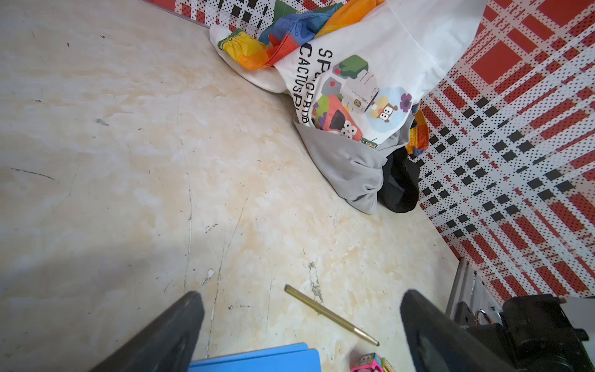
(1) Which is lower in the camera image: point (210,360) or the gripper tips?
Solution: Point (210,360) is lower in the camera image.
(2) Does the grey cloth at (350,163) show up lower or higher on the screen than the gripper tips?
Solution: In the picture, the grey cloth at (350,163) appears higher than the gripper tips.
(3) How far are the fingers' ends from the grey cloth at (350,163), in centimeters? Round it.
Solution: Estimated at 31 cm.
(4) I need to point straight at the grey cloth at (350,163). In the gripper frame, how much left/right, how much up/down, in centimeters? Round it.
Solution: Shift 9 cm to the right and 5 cm down.
